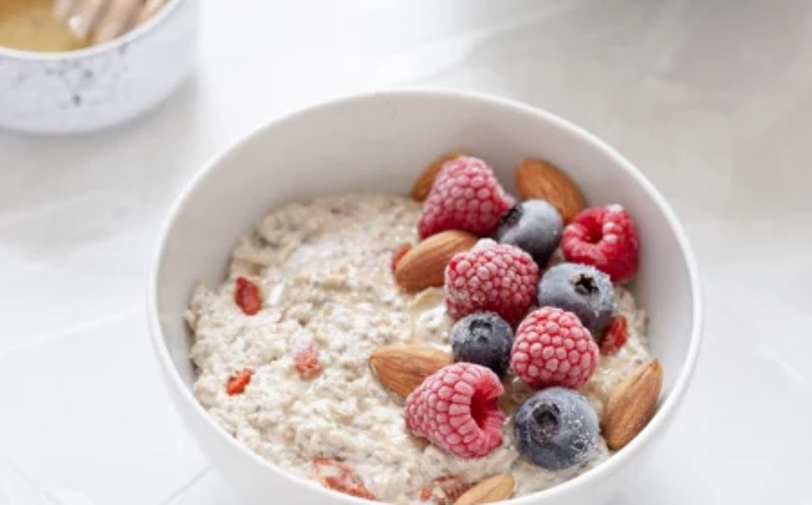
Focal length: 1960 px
Can you estimate how wide the almond at (632, 404) actually is?
~1.1 centimeters
How wide should I open the fingers to get around the raspberry at (459, 410)?
~2.0 centimeters
Looking at the picture, what's the actual width of the blueberry at (556, 428)?
~1.9 centimeters
If you measured the almond at (632, 404) with a tape, what would you get along its longest side?
~2.2 centimeters
